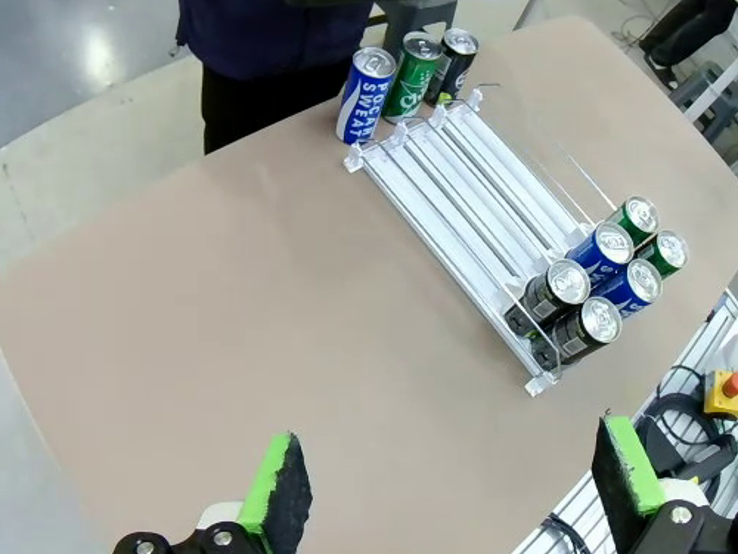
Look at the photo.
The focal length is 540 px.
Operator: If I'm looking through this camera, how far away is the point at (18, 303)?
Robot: 522 mm
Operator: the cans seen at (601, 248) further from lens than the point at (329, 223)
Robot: No
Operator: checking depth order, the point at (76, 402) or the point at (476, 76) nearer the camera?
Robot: The point at (76, 402)
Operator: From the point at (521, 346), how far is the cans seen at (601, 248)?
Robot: 155 mm
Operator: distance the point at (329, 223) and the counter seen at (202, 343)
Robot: 208 mm
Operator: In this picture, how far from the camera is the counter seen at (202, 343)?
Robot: 553 mm
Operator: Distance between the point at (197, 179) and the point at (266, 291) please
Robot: 172 mm
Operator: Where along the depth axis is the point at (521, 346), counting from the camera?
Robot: 620 mm
